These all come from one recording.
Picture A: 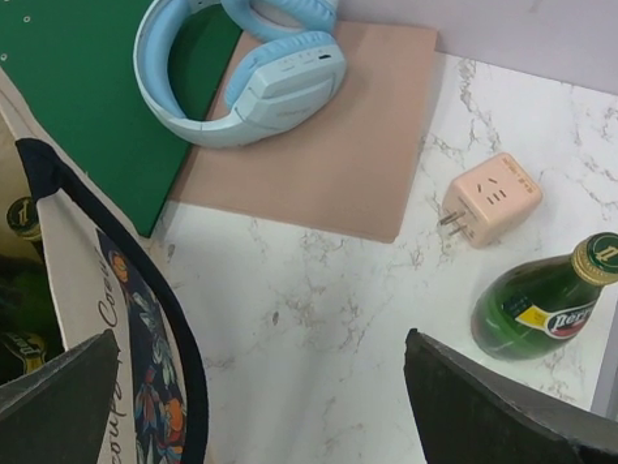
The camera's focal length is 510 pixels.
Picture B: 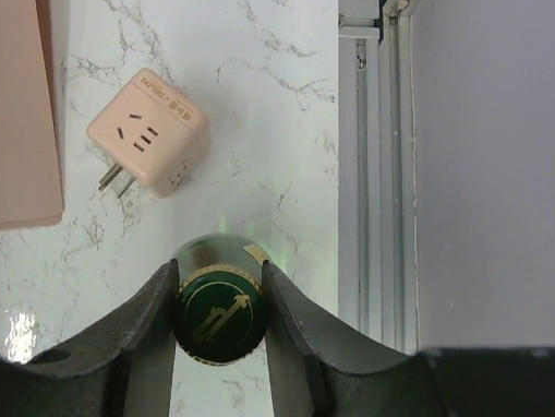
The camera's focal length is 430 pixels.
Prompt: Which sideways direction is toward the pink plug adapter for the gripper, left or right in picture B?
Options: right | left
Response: left

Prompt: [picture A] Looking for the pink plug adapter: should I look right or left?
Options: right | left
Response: right

